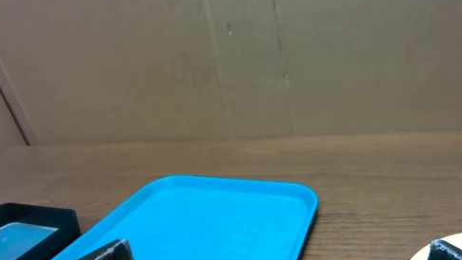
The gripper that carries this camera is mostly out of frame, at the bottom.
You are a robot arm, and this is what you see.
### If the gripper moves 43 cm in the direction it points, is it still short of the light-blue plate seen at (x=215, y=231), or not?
no

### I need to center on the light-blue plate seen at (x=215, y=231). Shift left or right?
left

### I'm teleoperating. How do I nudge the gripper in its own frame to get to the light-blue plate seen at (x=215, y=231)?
8.4 cm left / 19.9 cm down / 24.4 cm forward

